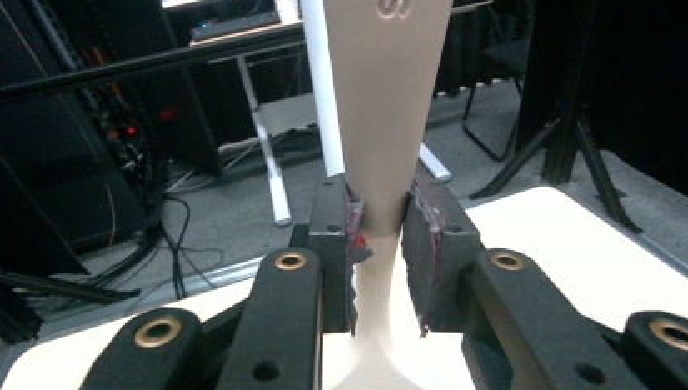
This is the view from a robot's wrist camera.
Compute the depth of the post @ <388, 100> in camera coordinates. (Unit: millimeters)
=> 75 mm
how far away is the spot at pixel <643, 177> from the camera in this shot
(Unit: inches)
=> 58.3 in
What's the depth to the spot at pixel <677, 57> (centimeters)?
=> 110.6 cm
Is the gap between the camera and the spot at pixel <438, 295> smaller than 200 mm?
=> yes
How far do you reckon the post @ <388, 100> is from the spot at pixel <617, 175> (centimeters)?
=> 184.8 cm
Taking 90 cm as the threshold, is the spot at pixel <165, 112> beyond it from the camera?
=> yes
